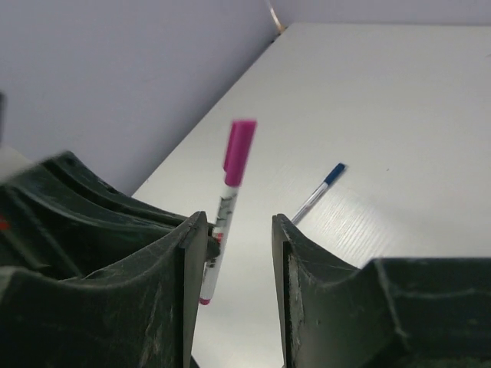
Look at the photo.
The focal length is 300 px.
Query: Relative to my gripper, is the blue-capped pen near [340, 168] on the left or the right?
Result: right
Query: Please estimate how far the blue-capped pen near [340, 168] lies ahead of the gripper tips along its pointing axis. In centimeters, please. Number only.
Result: 23.3
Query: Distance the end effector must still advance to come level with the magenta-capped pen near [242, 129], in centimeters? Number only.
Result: 4.6
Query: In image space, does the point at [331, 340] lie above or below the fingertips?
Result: below
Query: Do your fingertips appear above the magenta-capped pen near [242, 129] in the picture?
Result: no
